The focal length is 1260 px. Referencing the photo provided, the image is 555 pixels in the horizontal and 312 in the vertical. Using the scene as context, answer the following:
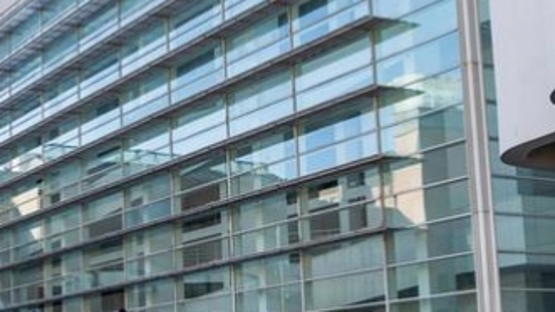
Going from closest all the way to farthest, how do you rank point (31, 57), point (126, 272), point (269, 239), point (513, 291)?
1. point (513, 291)
2. point (269, 239)
3. point (126, 272)
4. point (31, 57)

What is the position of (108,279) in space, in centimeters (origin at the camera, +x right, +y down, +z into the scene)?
(-551, 401, 4087)

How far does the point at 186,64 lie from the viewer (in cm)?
3754

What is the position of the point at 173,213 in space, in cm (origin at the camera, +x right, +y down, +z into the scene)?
(-306, 170, 3711)

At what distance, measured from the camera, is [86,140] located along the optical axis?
43222mm

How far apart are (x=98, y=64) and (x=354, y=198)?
50.5 feet

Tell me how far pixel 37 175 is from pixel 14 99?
3523 millimetres

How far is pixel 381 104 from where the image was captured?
29.6 meters

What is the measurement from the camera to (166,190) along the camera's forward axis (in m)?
38.1

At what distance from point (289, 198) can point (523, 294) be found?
7580 mm

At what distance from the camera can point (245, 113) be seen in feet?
113

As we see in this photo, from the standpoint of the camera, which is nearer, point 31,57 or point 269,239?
point 269,239

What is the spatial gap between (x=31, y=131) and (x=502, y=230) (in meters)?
24.1

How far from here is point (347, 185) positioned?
1201 inches

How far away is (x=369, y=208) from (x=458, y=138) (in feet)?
10.6

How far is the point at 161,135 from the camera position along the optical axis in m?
38.6

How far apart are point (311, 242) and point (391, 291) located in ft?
9.83

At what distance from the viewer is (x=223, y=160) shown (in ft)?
116

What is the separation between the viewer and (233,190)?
34687 millimetres

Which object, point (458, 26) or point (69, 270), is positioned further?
point (69, 270)

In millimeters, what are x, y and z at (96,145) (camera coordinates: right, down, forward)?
(-6061, -365, 42111)

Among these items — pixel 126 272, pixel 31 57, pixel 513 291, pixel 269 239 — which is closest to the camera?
pixel 513 291

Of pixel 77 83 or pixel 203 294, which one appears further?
pixel 77 83
